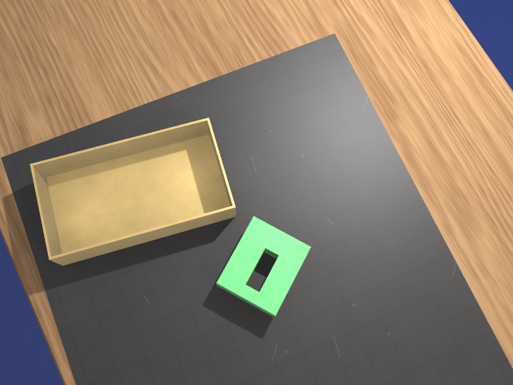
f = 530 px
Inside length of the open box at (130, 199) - 16.9 centimeters
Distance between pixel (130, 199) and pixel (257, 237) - 13.5 centimeters
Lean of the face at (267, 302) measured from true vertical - 90 deg
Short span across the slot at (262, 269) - 1.5 centimeters
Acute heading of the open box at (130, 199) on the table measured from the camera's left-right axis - 17 deg
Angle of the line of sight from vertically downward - 16 deg
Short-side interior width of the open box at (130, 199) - 8.9 centimeters
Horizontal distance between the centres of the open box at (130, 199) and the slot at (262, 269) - 14.4 centimeters
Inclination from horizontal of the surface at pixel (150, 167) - 0 deg
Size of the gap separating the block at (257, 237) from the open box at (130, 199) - 1.7 centimeters
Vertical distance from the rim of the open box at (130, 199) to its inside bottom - 3.7 centimeters
